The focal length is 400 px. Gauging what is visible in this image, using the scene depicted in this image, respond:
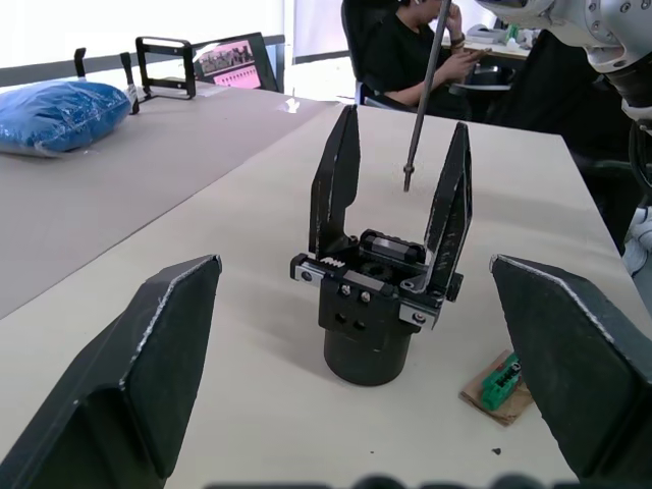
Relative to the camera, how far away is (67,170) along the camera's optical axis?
16.95 inches

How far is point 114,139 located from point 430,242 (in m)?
0.498

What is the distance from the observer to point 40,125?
0.429m

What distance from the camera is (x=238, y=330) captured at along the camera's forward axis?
0.245 meters

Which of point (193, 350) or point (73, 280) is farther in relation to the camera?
point (73, 280)

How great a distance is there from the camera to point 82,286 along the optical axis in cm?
27.1

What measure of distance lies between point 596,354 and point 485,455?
149 millimetres

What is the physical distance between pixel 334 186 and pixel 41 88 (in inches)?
19.02

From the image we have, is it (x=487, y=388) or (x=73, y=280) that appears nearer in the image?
(x=487, y=388)

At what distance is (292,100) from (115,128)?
13.03 inches

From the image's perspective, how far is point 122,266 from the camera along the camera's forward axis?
0.293m

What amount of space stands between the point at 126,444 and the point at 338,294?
0.423ft

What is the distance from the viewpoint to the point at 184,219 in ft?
1.171

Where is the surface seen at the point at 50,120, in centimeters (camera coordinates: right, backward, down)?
(-30.6, -44.0, -13.6)

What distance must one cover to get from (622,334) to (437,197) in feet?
0.344

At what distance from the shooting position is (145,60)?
2.324ft

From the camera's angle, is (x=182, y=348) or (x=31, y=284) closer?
(x=182, y=348)

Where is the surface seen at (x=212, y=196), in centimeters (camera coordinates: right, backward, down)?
(-11.3, -40.0, -4.7)

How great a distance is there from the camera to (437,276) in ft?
0.591

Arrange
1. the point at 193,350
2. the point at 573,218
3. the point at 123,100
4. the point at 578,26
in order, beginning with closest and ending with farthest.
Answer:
1. the point at 193,350
2. the point at 578,26
3. the point at 573,218
4. the point at 123,100

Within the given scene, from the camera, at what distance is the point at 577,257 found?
34.2 centimetres

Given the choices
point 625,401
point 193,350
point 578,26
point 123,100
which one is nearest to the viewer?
point 625,401

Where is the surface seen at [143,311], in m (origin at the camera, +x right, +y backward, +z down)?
(-0.032, -0.070, 0.012)
